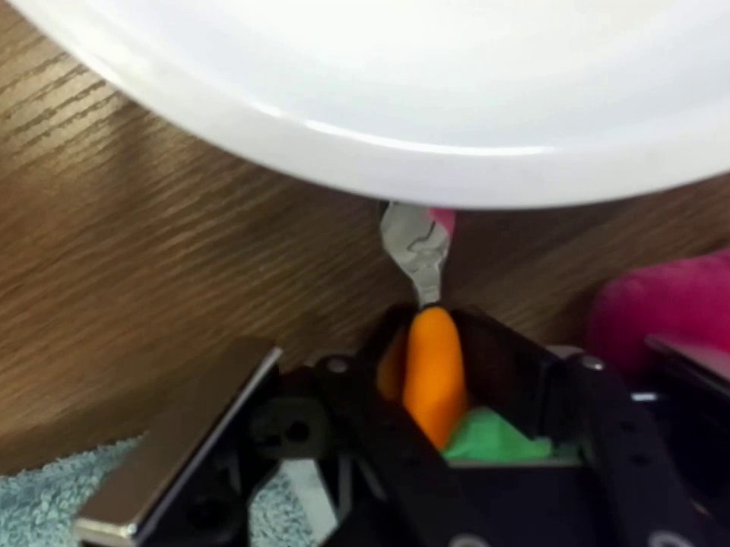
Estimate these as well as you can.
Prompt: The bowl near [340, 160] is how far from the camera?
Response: 0.095m.

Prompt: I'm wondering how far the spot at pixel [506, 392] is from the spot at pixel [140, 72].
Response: 0.093m.

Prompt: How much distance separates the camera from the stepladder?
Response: This photo doesn't show any stepladder.

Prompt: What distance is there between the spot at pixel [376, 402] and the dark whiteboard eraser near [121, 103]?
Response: This photo doesn't show any dark whiteboard eraser.

